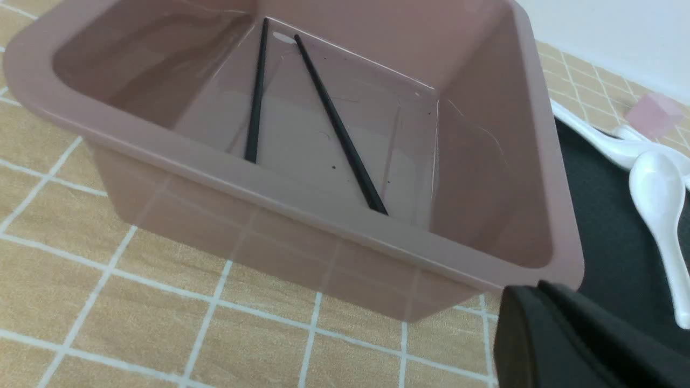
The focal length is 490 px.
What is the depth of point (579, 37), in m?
0.631
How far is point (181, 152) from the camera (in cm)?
16.2
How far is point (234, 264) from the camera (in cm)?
24.9
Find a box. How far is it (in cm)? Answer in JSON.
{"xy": [345, 216], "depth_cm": 16.9}
